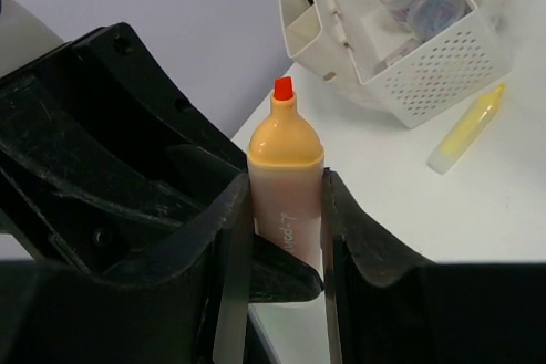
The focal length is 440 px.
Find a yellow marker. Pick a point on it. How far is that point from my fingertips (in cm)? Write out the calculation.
Where the fingertips would meet: pixel (288, 183), depth ≈ 14.9 cm
Yellow marker: pixel (465, 129), depth ≈ 41.9 cm
Ahead = object depth − fingertip depth = 41.9 − 14.9 = 27.0 cm
Right of the fingertips ≈ 16.0 cm
Down from the fingertips ≈ -1.7 cm
Straight-line distance = √(ahead² + right² + down²) = √(27.0² + 16.0² + (-1.7)²) = 31.4 cm
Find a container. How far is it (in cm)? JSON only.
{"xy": [446, 74], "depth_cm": 41.2}
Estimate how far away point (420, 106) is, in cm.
44.3
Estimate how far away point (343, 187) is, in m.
0.13
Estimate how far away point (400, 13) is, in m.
0.49
